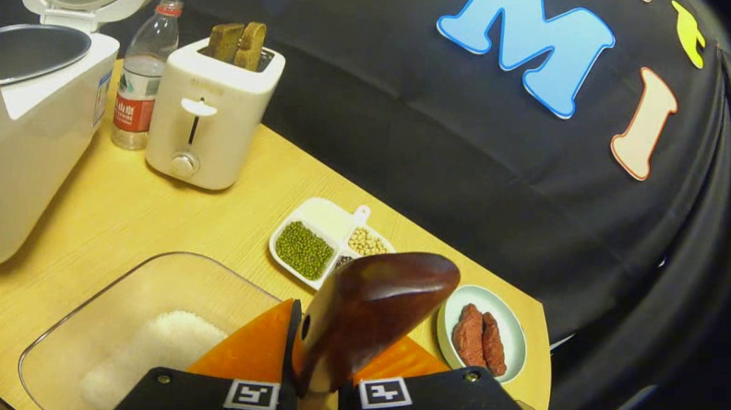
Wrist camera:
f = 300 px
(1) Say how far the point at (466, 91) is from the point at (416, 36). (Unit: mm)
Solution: Roughly 153 millimetres.
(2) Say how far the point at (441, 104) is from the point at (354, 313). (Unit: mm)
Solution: Roughly 552 millimetres.
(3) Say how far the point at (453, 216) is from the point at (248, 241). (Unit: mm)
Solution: Roughly 461 millimetres.
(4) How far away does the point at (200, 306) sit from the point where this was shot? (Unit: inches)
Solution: Maybe 8.3 inches.
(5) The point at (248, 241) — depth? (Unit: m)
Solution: Roughly 0.310 metres from the viewpoint.
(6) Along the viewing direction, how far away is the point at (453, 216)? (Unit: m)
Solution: 0.639 metres or so.
